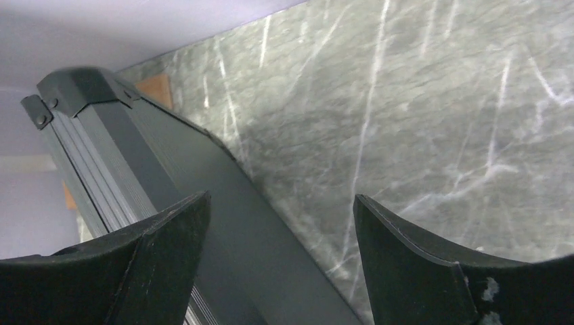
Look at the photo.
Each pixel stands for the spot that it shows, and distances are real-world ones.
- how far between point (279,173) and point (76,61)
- ~39.2 cm
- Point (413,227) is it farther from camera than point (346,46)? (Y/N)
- N
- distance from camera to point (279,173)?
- ~37.9 cm
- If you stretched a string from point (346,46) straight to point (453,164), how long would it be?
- ~16.1 cm
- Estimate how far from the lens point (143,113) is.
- ~23.2 cm
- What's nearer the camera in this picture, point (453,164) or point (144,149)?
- point (144,149)
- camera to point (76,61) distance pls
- ~47.3 cm
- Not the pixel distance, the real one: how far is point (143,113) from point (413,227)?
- ~21.7 cm
